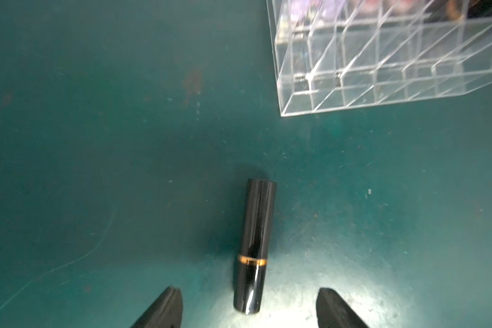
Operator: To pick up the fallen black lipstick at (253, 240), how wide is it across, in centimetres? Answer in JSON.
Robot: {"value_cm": 1.7}
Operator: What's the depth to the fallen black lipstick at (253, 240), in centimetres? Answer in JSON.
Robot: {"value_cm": 12.9}
